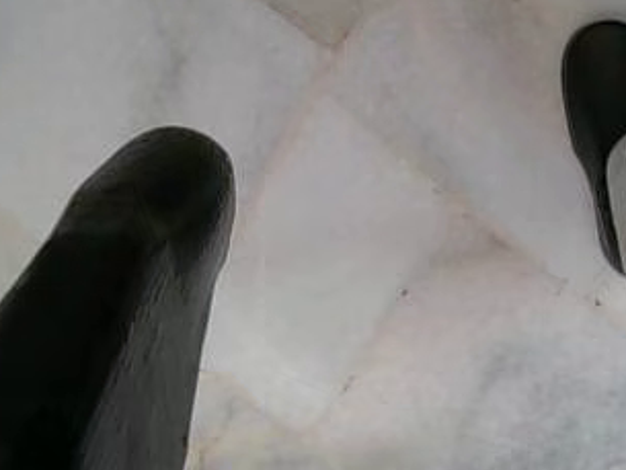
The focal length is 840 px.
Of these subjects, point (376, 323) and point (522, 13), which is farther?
point (376, 323)

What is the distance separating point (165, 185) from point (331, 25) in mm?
564

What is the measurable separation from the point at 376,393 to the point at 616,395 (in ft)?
0.627

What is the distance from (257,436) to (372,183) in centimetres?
24.3

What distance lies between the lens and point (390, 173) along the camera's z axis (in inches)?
25.56

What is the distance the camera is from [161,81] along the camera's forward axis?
0.675m

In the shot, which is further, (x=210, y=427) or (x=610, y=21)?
(x=210, y=427)

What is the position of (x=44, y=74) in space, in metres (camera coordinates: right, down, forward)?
(-0.218, -0.132, 0.698)

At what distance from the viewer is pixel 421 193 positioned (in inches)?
25.48

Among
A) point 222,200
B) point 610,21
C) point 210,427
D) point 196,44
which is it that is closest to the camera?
point 222,200

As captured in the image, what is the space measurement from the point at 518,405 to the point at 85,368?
0.649 metres

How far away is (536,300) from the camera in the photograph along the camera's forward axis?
2.124ft

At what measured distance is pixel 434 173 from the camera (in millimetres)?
641

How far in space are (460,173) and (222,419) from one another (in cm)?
29.6

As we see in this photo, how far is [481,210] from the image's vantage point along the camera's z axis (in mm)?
639

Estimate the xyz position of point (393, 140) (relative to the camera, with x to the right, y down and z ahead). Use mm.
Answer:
(62, -74, 642)

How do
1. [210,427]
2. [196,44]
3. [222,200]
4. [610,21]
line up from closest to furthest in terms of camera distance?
[222,200] < [610,21] < [196,44] < [210,427]

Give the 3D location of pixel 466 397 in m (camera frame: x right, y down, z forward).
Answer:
(0.124, 0.129, 0.684)

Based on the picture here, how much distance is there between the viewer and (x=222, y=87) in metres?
0.664

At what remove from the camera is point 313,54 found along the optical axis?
25.18 inches

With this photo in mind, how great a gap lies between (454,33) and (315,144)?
0.456 ft

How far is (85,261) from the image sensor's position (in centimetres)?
7.3

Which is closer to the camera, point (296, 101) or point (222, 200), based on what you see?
point (222, 200)
